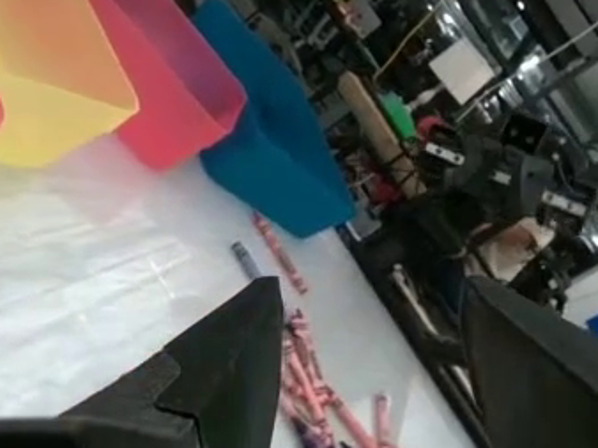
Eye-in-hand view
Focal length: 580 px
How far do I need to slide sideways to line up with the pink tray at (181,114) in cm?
11.6 centimetres left
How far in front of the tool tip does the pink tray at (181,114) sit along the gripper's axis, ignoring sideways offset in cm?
about 33.7 centimetres
